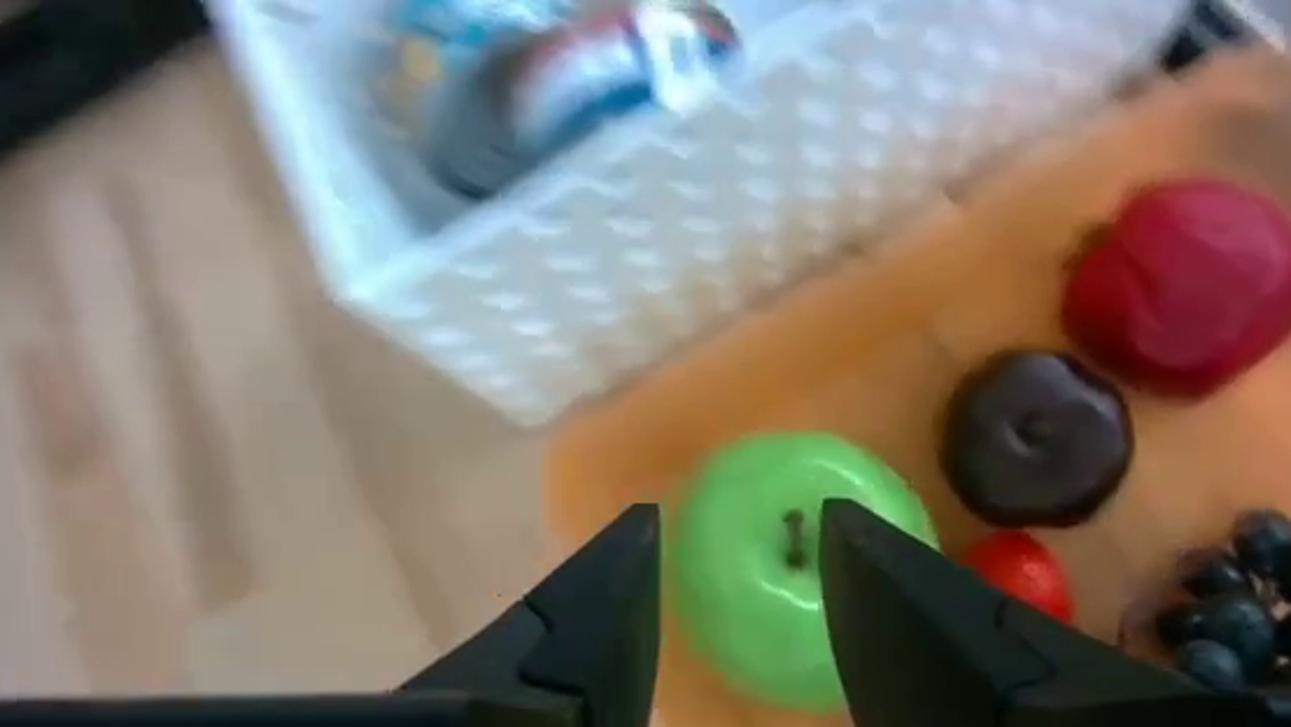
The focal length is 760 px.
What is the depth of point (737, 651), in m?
0.200
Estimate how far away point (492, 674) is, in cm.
6.1
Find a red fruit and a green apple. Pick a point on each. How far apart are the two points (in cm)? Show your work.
Red fruit: pixel (1189, 280), depth ≈ 21.1 cm
Green apple: pixel (770, 595), depth ≈ 19.6 cm
Difference across the image ≈ 14.6 cm
Depth difference = 21.1 - 19.6 = 1.5 cm
Distance = √(difference across the image² + depth difference²) = √(14.6² + 1.5²) = 14.7 cm
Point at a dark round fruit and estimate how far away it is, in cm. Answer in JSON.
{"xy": [1038, 436], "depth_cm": 21.5}
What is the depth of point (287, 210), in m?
0.350
